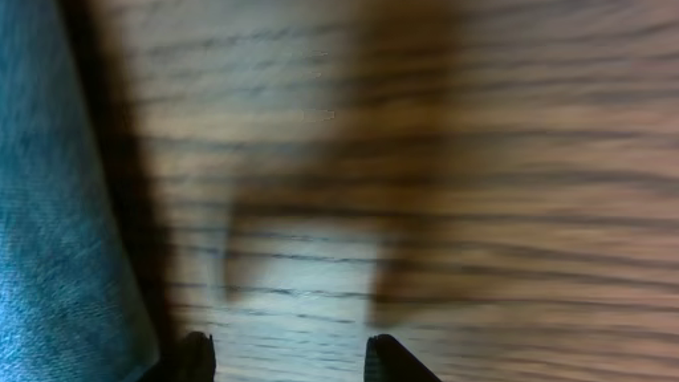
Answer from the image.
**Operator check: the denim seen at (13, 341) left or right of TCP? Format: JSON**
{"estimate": "left"}

